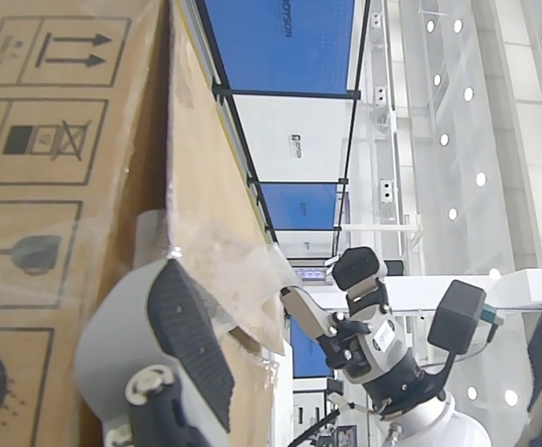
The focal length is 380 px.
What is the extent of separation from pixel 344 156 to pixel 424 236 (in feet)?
12.478

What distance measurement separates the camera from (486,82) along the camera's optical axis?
542.3 centimetres

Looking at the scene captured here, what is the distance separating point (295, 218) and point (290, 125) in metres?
1.718

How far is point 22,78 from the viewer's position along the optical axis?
152 millimetres

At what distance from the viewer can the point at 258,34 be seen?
270.4 cm

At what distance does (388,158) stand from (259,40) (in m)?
4.849

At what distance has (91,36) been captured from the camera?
6.21 inches

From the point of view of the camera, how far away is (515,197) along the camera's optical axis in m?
4.817

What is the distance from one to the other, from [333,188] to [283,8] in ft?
6.920

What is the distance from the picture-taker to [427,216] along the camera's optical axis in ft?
22.248

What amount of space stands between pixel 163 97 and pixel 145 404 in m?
0.117

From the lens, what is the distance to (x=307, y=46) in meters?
2.713

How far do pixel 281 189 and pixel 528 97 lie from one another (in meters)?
3.634

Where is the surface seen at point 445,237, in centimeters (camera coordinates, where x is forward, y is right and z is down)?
(652.5, 322.9, 22.7)

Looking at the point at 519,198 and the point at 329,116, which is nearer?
the point at 329,116

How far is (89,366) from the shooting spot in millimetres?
94

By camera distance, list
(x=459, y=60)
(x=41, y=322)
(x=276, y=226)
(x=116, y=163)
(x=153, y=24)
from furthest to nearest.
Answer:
(x=459, y=60) → (x=276, y=226) → (x=153, y=24) → (x=116, y=163) → (x=41, y=322)

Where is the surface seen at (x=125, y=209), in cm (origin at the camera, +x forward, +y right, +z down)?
(13.1, -4.5, -0.4)

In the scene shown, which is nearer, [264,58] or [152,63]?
[152,63]

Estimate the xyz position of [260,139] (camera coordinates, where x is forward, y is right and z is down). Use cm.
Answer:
(370.3, -8.5, -78.1)

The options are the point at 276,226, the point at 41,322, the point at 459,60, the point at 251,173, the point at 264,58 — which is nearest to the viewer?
the point at 41,322

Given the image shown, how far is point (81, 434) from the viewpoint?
0.329ft

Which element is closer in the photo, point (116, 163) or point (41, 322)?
point (41, 322)
